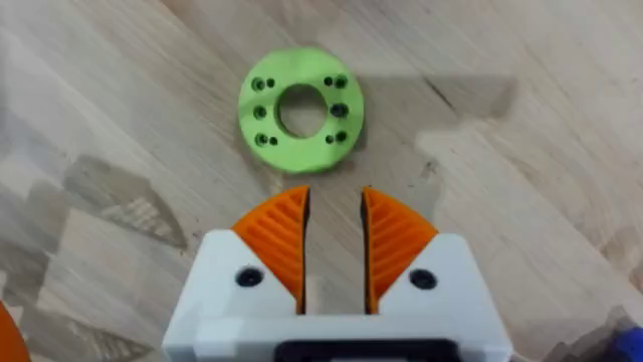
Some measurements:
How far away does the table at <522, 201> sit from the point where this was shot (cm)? 29 centimetres
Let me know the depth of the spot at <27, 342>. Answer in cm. 32 centimetres
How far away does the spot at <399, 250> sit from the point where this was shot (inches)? 6 inches
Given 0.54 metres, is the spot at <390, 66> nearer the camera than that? yes
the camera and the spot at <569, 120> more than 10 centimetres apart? yes
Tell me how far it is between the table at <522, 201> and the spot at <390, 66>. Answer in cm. 15 centimetres
